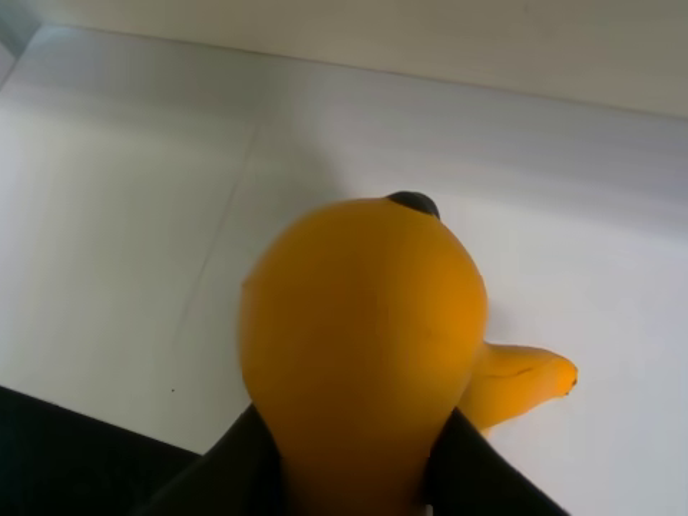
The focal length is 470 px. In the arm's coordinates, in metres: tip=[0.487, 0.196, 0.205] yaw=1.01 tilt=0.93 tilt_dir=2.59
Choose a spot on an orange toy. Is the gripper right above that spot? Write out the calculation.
Orange toy: pixel (363, 344)
Where the gripper would land: (325, 431)
Offset right in the picture: about 0.008 m
Offset up in the picture: about 0.010 m
Picture right, in the arm's axes = (cos(yaw), sin(yaw)) = (cos(1.01), sin(1.01)) = (0.532, 0.847)
Picture up, in the arm's axes = (-sin(yaw), cos(yaw)) = (-0.847, 0.532)
Move = offset right * picture right + offset up * picture up = 0.008 * (0.532, 0.847) + 0.010 * (-0.847, 0.532) = (-0.004, 0.012) m
Goal = tip + move = (0.487, 0.196) + (-0.004, 0.012) = (0.483, 0.208) m
Length of the move = sqrt((-0.004)^2 + 0.012^2) = 0.013 m
Lined up (within 0.02 m)? 0.013 < 0.02, so yes
